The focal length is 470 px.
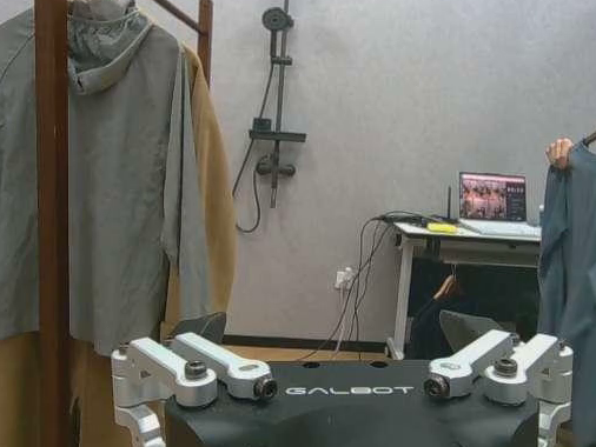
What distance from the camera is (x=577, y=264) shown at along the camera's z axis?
1.28m

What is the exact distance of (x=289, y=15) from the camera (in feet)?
6.90

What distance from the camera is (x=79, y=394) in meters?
0.98

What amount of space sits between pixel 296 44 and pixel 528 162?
133.5 centimetres

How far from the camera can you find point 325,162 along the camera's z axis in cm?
234.9

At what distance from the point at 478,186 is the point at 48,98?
1.88 meters

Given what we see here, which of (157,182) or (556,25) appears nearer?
(157,182)

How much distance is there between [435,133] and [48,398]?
2024 millimetres

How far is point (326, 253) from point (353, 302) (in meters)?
0.30

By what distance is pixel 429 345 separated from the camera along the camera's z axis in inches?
72.22

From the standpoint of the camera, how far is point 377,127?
2.33m

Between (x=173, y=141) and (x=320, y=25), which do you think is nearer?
(x=173, y=141)

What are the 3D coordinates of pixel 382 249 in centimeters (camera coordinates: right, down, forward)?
(43.8, 13.7, 240.6)

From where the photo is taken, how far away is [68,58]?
86.9cm

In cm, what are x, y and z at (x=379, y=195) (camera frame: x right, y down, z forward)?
(42.1, -14.3, 237.6)

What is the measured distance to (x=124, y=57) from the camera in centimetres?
83.4

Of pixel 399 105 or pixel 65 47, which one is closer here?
pixel 65 47

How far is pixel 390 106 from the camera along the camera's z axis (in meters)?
2.31

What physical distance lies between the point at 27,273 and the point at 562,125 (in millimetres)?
2444

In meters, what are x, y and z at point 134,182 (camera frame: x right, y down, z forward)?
(-0.311, -0.078, 0.893)

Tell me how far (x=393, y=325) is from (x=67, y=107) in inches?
79.15
